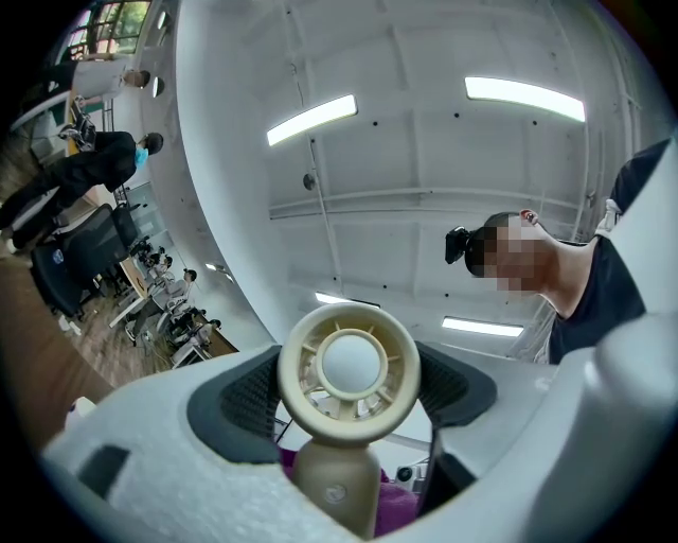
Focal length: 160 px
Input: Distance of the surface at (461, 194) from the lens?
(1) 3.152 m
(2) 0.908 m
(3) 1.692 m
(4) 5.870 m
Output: 3
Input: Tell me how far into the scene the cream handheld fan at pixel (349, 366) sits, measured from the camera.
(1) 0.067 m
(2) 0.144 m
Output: 1
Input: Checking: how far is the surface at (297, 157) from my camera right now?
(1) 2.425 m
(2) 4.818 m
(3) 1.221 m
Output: 1
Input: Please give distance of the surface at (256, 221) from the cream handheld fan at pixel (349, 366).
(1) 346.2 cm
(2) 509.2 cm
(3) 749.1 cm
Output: 1
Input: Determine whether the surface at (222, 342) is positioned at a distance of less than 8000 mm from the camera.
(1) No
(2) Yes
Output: 2
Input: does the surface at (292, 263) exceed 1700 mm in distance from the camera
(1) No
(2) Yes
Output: 2
